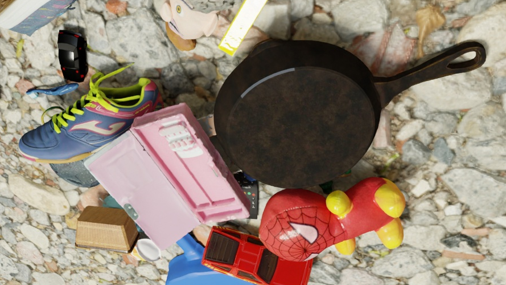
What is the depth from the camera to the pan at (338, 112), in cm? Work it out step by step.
Opposite edges: (236, 66), (478, 67)
True size across the line of sight ≈ 32.1 cm
Size in the image = sqrt((478 - 236)^2 + (67 - 66)^2) = 242 px
Focal length ≈ 520 px
Distance = focal length * true size / size in the image = 520 * 32.1 / 242 = 69.0 cm
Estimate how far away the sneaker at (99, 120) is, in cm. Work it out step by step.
Opposite edges: (27, 158), (148, 78)
True size across the line of sight ≈ 22.7 cm
Size in the image = sqrt((148 - 27)^2 + (158 - 78)^2) = 145 px
Distance = focal length * true size / size in the image = 520 * 22.7 / 145 = 81.4 cm
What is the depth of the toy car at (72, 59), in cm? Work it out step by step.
Opposite edges: (70, 30), (73, 82)
True size across the line of sight ≈ 8.2 cm
Size in the image = sqrt((73 - 70)^2 + (82 - 30)^2) = 52 px
Distance = focal length * true size / size in the image = 520 * 8.2 / 52 = 82.0 cm
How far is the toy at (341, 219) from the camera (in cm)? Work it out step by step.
Opposite edges: (259, 230), (404, 209)
True size across the line of sight ≈ 22.5 cm
Size in the image = sqrt((404 - 259)^2 + (230 - 209)^2) = 147 px
Distance = focal length * true size / size in the image = 520 * 22.5 / 147 = 79.6 cm
